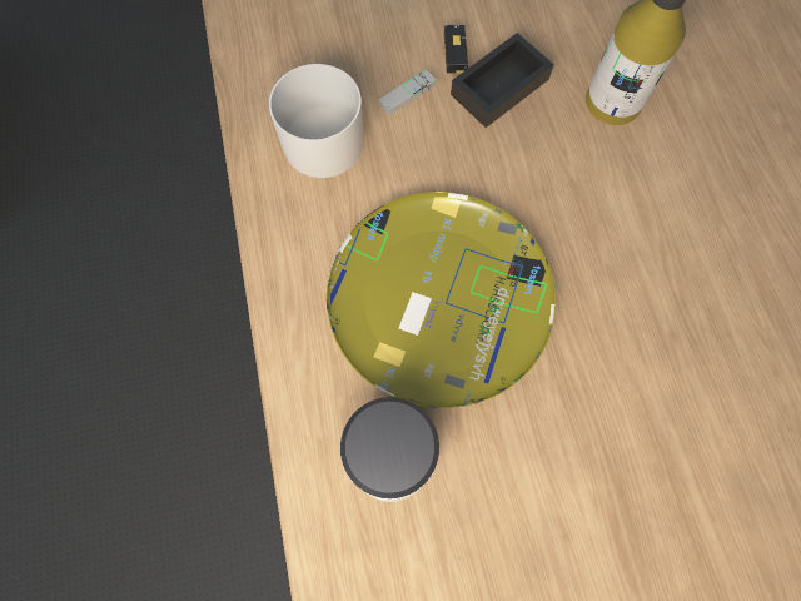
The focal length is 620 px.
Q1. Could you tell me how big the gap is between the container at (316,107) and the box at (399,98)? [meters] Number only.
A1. 0.03

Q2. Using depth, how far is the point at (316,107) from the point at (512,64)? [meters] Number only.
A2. 0.23

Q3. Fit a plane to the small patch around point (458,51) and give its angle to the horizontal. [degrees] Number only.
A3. 0

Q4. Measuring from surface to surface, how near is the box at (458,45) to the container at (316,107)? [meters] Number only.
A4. 0.12

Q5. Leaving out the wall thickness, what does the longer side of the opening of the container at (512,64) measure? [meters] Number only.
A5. 0.08

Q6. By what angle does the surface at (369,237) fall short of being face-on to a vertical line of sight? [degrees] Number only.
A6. 21

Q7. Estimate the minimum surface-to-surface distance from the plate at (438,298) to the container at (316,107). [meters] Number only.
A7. 0.06

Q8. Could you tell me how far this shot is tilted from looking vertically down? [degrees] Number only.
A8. 19

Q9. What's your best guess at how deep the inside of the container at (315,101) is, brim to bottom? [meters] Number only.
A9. 0.07

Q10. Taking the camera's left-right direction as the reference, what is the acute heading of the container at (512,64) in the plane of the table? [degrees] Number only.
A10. 41

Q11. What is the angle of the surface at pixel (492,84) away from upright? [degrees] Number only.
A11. 90

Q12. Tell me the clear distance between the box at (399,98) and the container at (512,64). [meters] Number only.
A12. 0.02

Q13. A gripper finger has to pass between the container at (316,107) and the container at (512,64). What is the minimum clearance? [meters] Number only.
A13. 0.11

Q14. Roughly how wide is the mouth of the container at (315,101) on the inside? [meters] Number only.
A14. 0.09

